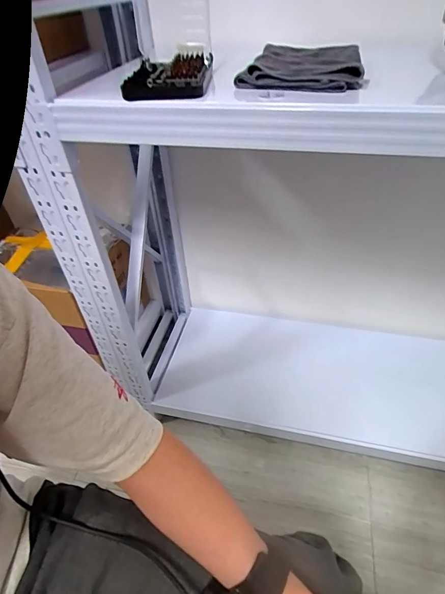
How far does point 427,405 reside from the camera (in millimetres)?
1055

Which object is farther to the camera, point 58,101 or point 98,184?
point 98,184

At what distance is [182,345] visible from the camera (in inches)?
46.96

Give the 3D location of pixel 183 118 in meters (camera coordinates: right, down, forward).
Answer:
(-0.051, -0.229, 0.457)

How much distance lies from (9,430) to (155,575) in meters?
0.223

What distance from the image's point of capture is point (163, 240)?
1098 mm

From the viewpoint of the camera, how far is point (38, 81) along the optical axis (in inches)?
18.81

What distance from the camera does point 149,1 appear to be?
0.603 metres

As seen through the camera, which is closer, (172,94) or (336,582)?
(336,582)

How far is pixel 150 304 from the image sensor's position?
1347mm

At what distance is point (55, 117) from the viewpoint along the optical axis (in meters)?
0.501

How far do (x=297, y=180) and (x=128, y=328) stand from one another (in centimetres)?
53.2

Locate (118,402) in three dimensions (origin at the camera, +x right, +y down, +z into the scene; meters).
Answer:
(-0.106, 0.108, 0.362)

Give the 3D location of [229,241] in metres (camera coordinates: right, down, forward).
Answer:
(0.021, -0.174, 1.112)

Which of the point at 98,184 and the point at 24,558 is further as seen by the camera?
the point at 98,184

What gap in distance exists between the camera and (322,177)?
82.7 cm

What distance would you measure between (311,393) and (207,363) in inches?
13.47

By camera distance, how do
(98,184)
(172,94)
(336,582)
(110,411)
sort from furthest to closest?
(98,184), (172,94), (336,582), (110,411)

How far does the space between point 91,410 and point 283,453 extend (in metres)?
0.831

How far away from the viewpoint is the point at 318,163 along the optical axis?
30.86 inches

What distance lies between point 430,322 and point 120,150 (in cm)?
109.0

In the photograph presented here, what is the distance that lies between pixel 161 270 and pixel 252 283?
1.011ft

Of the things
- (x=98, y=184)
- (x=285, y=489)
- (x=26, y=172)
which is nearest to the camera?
(x=26, y=172)
